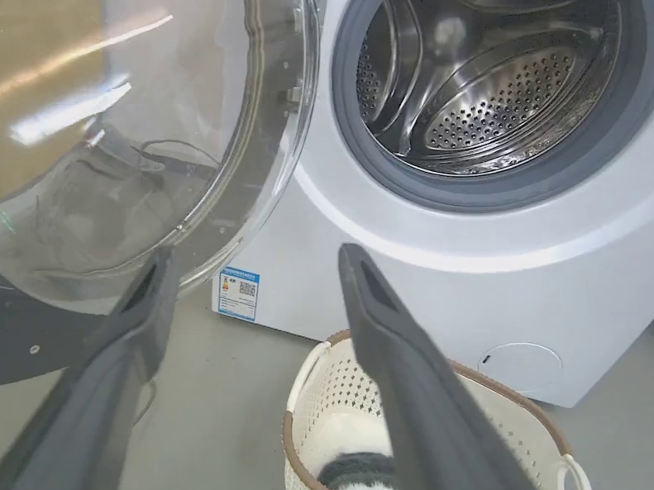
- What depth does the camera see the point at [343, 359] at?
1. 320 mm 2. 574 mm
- 2. 574 mm
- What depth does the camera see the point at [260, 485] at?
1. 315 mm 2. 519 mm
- 2. 519 mm
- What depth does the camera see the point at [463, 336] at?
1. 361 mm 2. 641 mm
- 2. 641 mm
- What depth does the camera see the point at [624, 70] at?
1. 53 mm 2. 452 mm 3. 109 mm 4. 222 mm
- 2. 452 mm
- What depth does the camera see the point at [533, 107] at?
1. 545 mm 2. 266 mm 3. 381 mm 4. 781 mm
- 4. 781 mm
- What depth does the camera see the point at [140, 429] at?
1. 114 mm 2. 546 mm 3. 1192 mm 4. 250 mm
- 2. 546 mm
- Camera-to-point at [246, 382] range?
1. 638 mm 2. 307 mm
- 1. 638 mm
